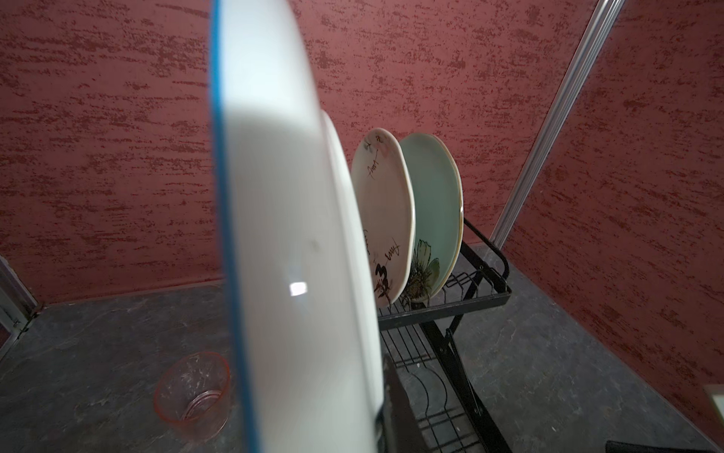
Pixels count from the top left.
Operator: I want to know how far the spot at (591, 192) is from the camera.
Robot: Approx. 64.3 cm
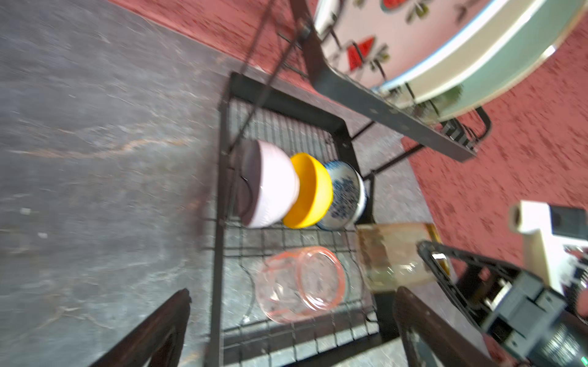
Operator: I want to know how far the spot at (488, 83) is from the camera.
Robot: Approx. 18.1 cm
